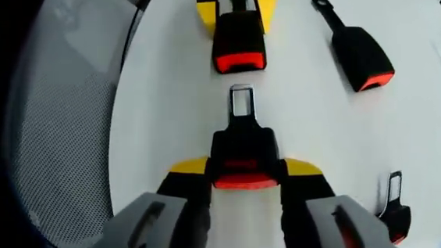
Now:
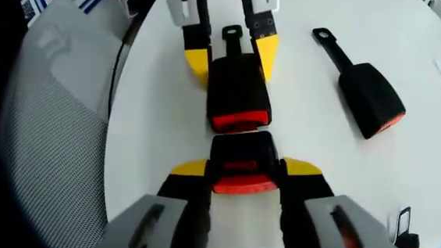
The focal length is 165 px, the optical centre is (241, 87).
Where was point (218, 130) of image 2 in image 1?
[221, 70]
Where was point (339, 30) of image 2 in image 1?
[338, 0]
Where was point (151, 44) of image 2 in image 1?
[163, 7]
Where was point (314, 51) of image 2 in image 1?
[311, 15]
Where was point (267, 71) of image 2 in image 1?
[266, 24]
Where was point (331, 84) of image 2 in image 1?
[324, 42]
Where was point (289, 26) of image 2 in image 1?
out of view
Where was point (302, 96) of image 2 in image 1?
[297, 49]
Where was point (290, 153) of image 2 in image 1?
[283, 94]
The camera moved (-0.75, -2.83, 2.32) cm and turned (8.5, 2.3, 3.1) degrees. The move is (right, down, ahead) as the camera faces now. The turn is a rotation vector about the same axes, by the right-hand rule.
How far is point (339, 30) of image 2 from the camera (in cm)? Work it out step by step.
Same point in image 1: (338, 0)
Lens distortion: too large to triangulate
Depth by eye ≈ 20.7 cm
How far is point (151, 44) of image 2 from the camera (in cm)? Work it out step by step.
Same point in image 1: (163, 7)
Lens distortion: too large to triangulate
Depth by eye ≈ 23.8 cm
